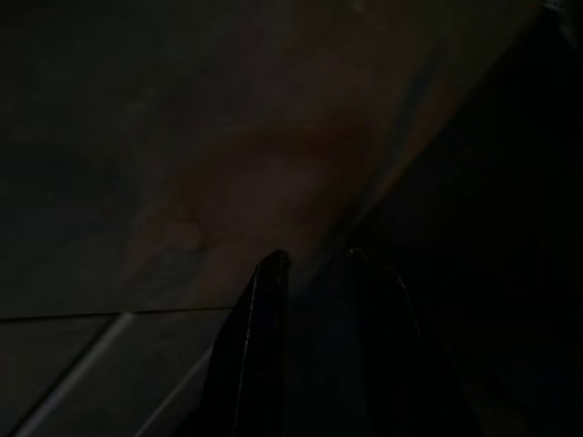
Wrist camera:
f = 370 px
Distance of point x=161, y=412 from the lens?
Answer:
I'd say 19.6 in.
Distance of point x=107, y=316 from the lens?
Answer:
I'd say 8.5 in.
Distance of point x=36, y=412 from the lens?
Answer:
I'd say 9.3 in.
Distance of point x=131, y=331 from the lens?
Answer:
I'd say 10.0 in.
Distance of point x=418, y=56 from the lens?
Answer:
I'd say 13.1 in.
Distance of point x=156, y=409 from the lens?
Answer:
I'd say 18.4 in.
